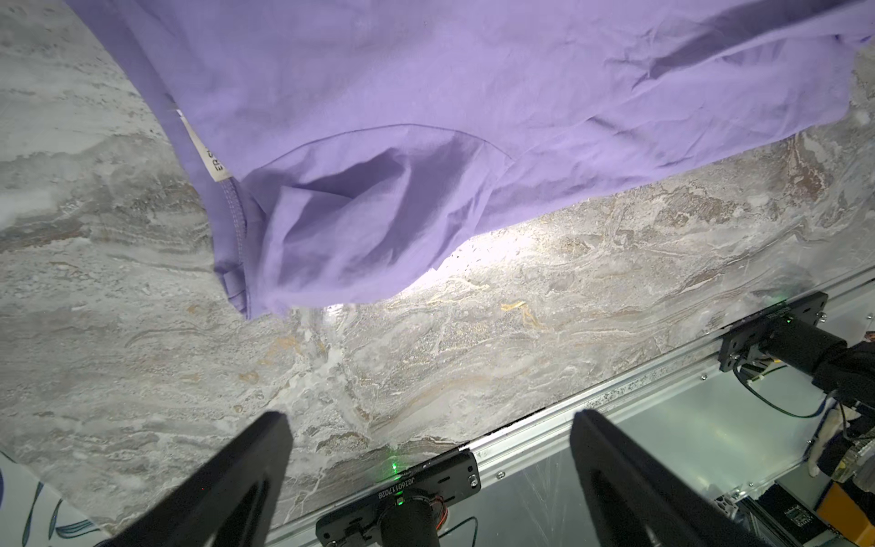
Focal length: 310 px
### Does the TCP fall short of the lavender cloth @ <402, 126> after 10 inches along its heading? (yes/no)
no

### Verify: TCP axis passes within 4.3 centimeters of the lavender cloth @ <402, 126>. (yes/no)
no

